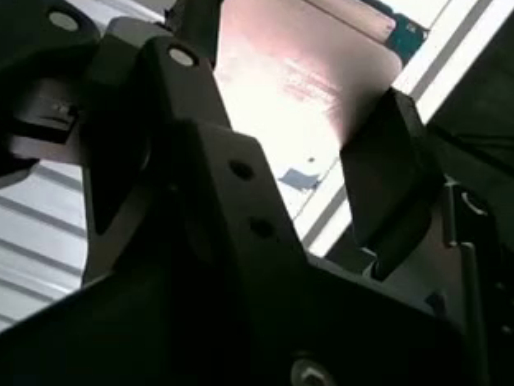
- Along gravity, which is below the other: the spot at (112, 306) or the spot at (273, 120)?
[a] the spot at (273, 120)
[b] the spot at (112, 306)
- a
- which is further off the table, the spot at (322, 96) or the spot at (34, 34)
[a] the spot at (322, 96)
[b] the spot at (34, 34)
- b
